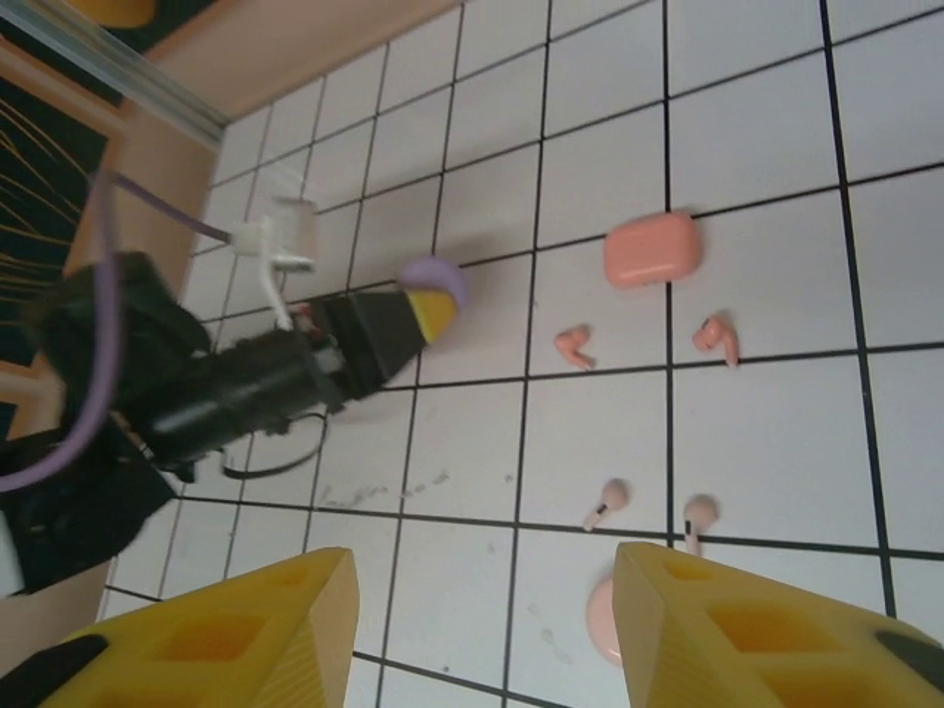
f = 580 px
Suppose I rotate this shot 90° clockwise to make it portrait. Will the purple disc sit lower or higher in the frame than the pink earbud at pixel (716, 331)?
=> Higher
To bring the purple disc horizontally closer to the small pale mauve earbud at pixel (614, 497), is moving it rightward in the image the wrong way?
=> No
Seen from the camera, to align the gripper with the pink earbud at pixel (716, 331), should I move the gripper right or left?
=> Right
